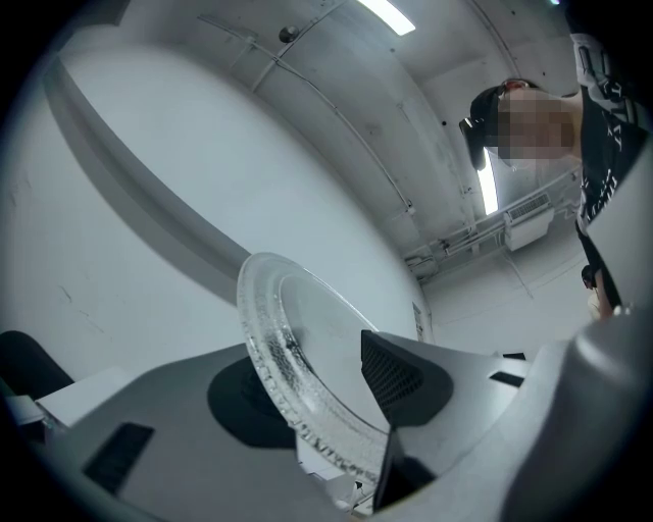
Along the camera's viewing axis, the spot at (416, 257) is 2.47 metres out.
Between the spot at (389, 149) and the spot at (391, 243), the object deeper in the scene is the spot at (391, 243).
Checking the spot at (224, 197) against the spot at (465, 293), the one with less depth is the spot at (224, 197).
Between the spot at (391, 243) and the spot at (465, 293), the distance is 1.77 metres.
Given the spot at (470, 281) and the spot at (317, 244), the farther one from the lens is the spot at (470, 281).
